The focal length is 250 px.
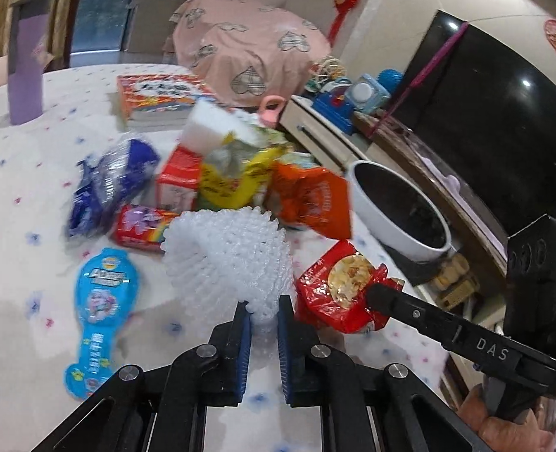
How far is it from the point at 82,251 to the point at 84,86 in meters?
0.388

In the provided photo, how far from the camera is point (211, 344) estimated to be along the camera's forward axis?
81 millimetres

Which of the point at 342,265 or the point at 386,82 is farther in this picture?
the point at 386,82

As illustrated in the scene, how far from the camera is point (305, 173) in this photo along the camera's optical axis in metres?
0.183

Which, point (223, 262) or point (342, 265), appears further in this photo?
point (342, 265)

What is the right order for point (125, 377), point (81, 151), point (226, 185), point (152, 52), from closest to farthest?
1. point (125, 377)
2. point (226, 185)
3. point (81, 151)
4. point (152, 52)

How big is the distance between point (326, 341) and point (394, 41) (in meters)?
1.680

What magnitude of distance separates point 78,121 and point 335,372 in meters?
0.388

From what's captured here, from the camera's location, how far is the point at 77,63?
66.71 inches

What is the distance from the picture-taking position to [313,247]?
0.253 meters

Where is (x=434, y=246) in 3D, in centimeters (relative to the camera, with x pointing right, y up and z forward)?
(26.2, -3.0, 36.5)

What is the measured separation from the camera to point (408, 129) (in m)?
1.087

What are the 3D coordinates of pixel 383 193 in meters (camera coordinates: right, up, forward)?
(0.201, 0.063, 0.454)

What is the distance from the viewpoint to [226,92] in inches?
50.53

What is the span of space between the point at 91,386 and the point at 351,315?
159mm

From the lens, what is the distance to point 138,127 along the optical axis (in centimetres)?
27.0

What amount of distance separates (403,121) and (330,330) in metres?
1.250

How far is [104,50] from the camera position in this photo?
2.137m

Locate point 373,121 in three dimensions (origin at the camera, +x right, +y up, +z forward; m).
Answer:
(0.447, 0.484, 1.052)

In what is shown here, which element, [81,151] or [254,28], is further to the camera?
[254,28]

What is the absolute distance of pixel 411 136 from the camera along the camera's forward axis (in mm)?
1101

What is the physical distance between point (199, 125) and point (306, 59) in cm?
145.3

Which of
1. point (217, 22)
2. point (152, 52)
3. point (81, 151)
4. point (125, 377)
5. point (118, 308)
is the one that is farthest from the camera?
point (152, 52)
